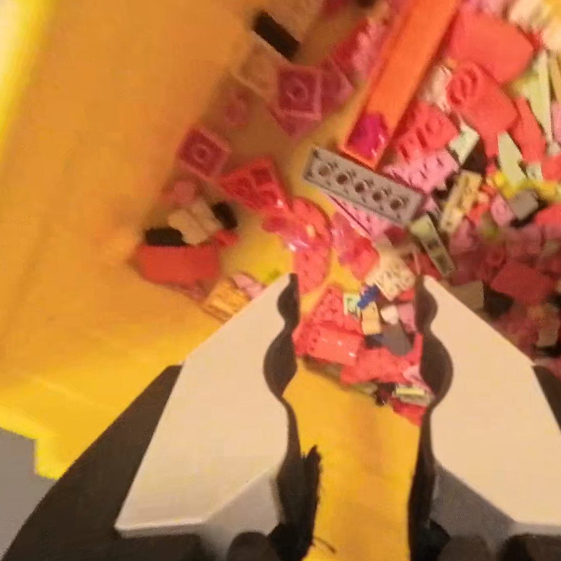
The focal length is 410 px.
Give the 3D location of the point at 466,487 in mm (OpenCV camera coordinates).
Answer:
(30, 34, 60)

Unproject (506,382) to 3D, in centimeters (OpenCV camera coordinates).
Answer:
(4.9, 2.2, 8.0)

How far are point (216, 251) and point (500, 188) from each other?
0.431 ft

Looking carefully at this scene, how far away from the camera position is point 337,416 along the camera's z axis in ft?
0.691

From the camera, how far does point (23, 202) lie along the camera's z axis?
112 mm

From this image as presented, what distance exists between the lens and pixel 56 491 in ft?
0.236

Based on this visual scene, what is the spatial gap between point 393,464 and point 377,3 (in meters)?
0.204

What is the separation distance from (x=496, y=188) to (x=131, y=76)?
139mm

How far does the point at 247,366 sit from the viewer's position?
0.095 metres

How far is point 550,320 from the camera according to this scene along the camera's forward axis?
19.0 centimetres

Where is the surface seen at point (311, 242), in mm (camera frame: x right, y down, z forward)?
(16, -16, 190)

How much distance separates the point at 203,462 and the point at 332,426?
0.144m

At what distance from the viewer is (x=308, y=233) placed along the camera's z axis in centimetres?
18.9

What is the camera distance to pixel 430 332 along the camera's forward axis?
9.9 centimetres

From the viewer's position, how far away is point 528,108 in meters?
0.151

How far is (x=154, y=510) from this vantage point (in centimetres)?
6.6
